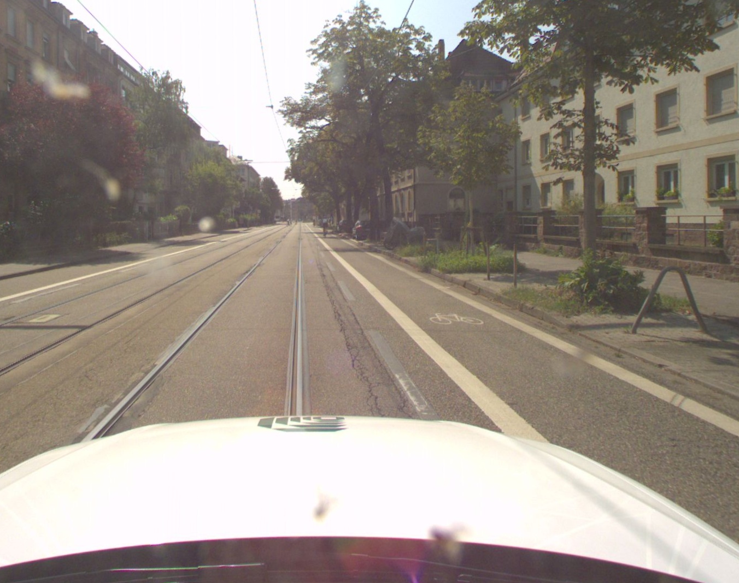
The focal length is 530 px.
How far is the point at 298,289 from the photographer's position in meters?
11.9

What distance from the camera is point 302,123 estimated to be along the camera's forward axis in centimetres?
3135

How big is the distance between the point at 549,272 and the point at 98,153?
19480 mm

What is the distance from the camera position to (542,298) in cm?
981

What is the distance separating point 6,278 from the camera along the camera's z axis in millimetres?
14014

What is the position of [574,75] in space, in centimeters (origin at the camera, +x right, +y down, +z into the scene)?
(388, -414, 1041)

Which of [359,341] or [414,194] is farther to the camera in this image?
[414,194]

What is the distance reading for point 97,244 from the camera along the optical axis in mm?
26775

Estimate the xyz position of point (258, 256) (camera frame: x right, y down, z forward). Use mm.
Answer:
(-4816, -1470, 22070)

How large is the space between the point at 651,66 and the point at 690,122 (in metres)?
13.7

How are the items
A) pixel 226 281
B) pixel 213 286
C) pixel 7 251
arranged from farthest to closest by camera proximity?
pixel 7 251 > pixel 226 281 > pixel 213 286

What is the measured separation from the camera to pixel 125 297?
33.5 feet

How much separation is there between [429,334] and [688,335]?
10.9 feet

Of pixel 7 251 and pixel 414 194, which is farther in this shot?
pixel 414 194

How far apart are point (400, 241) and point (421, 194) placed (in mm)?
16918

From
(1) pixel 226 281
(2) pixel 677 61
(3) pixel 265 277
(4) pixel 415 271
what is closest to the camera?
(2) pixel 677 61

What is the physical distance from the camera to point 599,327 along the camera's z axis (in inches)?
323

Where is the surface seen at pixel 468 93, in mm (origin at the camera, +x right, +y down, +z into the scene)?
(2867, -5904, 15812)

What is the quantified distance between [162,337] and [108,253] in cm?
1967

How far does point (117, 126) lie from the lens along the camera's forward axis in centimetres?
2383

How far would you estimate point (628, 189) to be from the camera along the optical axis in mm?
26314

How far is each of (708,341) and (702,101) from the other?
17336mm

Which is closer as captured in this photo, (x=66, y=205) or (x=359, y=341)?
(x=359, y=341)
